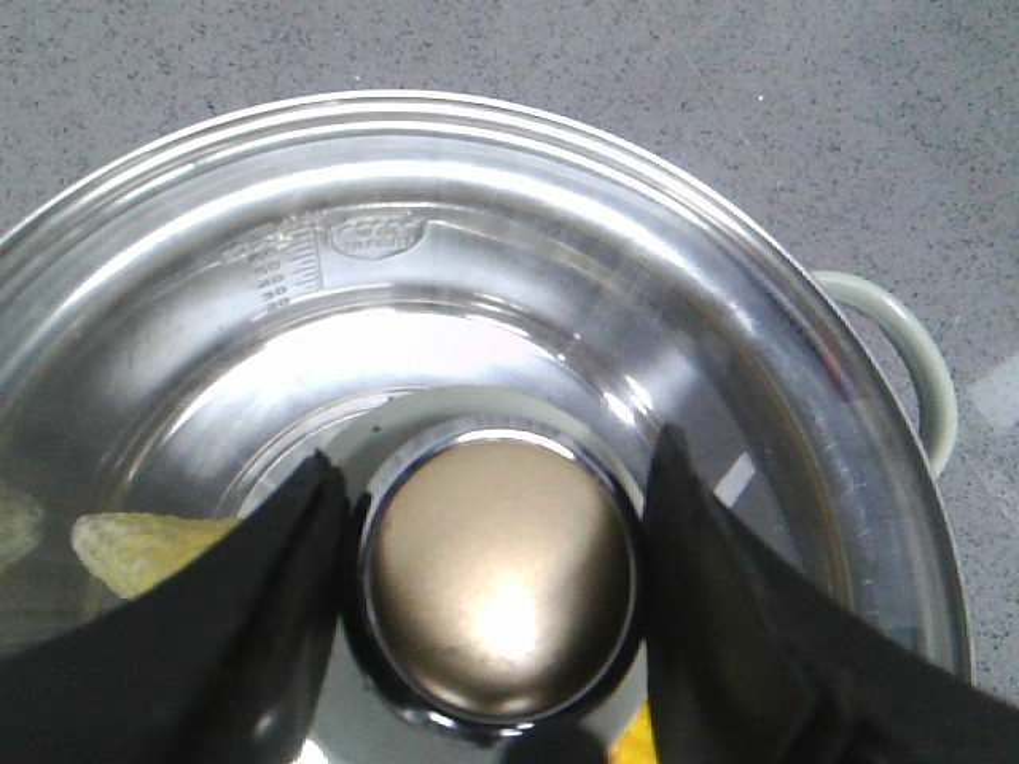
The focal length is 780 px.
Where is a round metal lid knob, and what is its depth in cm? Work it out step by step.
Pixel: (497, 578)
Opposite edges: (498, 441), (498, 723)
Size in the image = 723 - 441 = 282 px
Physical size ≈ 3.6 cm
Distance from the camera = focal length * physical size / size in the image = 780 * 3.6 / 282 = 10.0 cm
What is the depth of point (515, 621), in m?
0.102
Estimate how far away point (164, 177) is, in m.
0.183
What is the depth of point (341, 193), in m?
0.203
